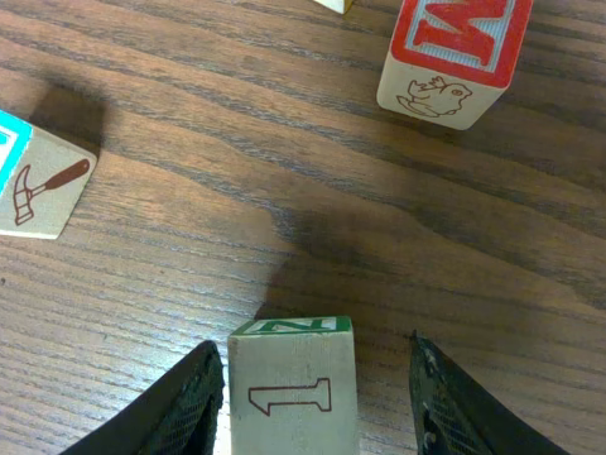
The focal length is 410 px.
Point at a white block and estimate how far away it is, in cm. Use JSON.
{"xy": [291, 354], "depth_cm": 9.2}
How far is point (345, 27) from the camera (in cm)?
13.2
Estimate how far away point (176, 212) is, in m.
0.13
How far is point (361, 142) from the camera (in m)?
0.13
